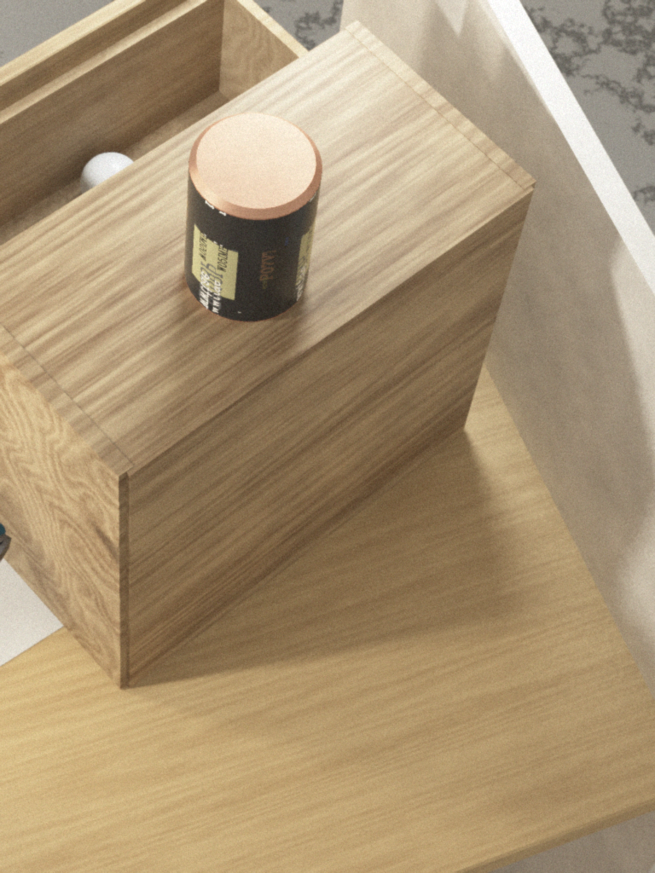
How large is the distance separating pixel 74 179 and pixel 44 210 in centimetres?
3.3

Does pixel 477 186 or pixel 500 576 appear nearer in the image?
pixel 477 186

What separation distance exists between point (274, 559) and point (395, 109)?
0.34 meters

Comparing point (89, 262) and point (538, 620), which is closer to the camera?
point (89, 262)

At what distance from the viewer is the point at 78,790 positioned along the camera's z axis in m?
1.32

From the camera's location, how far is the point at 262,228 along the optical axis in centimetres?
106.8

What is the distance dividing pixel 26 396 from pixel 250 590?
309 millimetres

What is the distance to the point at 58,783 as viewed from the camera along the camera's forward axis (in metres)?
1.32

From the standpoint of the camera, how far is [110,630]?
1288 millimetres

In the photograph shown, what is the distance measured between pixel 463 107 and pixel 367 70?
166mm

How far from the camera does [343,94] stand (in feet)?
4.09

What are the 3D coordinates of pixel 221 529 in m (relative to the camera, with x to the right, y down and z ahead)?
(-0.068, 0.060, 1.259)

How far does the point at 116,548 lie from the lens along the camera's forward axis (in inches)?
46.22

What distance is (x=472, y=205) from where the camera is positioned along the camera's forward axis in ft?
3.98

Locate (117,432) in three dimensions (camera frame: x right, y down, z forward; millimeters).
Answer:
(-119, -2, 1108)

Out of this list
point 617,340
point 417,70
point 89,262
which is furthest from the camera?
point 417,70

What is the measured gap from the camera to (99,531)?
1181 mm
